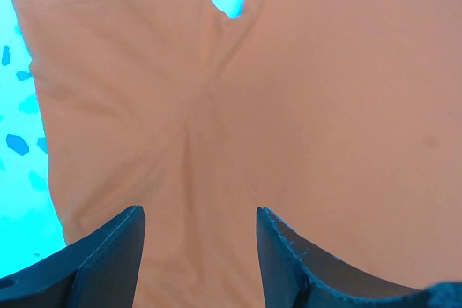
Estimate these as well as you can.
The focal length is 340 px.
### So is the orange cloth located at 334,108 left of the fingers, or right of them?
right

